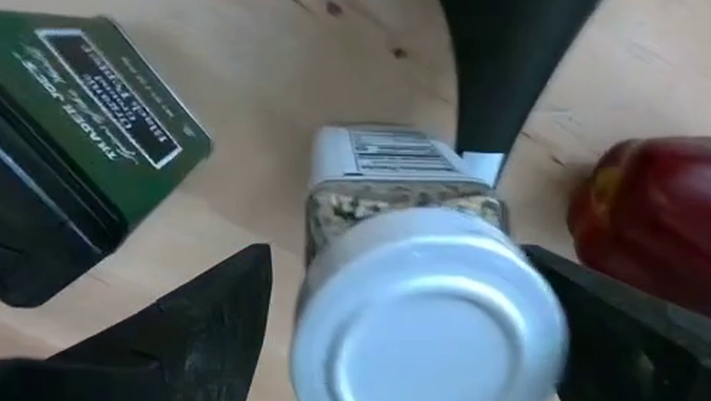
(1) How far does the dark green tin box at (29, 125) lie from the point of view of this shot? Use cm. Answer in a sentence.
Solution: The dark green tin box at (29, 125) is at a depth of 8.7 centimetres.
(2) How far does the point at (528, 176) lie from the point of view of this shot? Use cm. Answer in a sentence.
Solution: The point at (528, 176) is at a depth of 17.9 centimetres.
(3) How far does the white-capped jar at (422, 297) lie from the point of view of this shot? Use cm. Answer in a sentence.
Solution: The white-capped jar at (422, 297) is at a depth of 6.7 centimetres.
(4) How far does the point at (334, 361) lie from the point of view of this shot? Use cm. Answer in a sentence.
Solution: The point at (334, 361) is at a depth of 6.9 centimetres.
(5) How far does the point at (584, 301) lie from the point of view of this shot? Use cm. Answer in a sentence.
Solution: The point at (584, 301) is at a depth of 8.0 centimetres.
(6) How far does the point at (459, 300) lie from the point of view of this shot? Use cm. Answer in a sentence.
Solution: The point at (459, 300) is at a depth of 6.8 centimetres.
